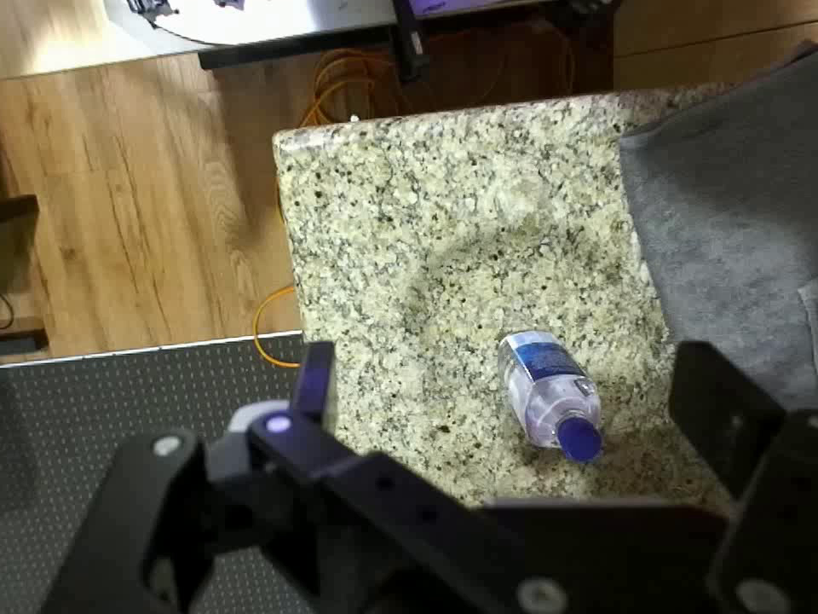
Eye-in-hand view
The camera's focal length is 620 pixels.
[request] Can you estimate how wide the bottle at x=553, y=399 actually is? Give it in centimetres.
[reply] 6.9 cm wide.
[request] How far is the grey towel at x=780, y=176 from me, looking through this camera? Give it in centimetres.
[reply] Around 59.8 cm.
